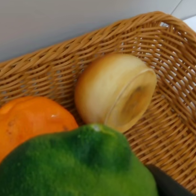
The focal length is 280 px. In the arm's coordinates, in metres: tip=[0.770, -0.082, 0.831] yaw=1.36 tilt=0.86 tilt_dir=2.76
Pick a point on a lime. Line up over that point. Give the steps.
Lime: at (73, 180)
Where the gripper would land: (64, 175)
Gap right in the picture ≈ -0.008 m (measured parallel to the ground, though from here the point appears right of the landing spot)
Gap up in the picture ≈ -0.010 m
Picture right, in the arm's axes = (cos(yaw), sin(yaw)) = (cos(1.36), sin(1.36)) = (0.209, 0.978)
Picture up, in the arm's axes = (-sin(yaw), cos(yaw)) = (-0.978, 0.209)
Move = gap right × picture right + gap up × picture up = -0.008 × (0.209, 0.978) + (-0.010) × (-0.978, 0.209) = (0.008, -0.010) m
Target = tip + move = (0.770, -0.082) + (0.008, -0.010) = (0.778, -0.092) m
Distance to move = √(0.008² + (-0.010)²) = 0.013 m
Already lined up (within 0.02 m)? 0.013 < 0.02, so yes
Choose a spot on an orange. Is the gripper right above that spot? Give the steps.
Orange: at (24, 125)
Where the gripper would land: (64, 175)
Gap right in the picture ≈ -0.014 m
Gap up in the picture ≈ 0.044 m
Picture right, in the arm's axes = (cos(yaw), sin(yaw)) = (cos(1.36), sin(1.36)) = (0.209, 0.978)
Picture up, in the arm's axes = (-sin(yaw), cos(yaw)) = (-0.978, 0.209)
Move = gap right × picture right + gap up × picture up = -0.014 × (0.209, 0.978) + 0.044 × (-0.978, 0.209) = (-0.046, -0.004) m
Target = tip + move = (0.770, -0.082) + (-0.046, -0.004) = (0.724, -0.086) m
Distance to move = √((-0.046)² + (-0.004)²) = 0.046 m
Lined up (within 0.02 m)? 0.046 ≥ 0.02, so no
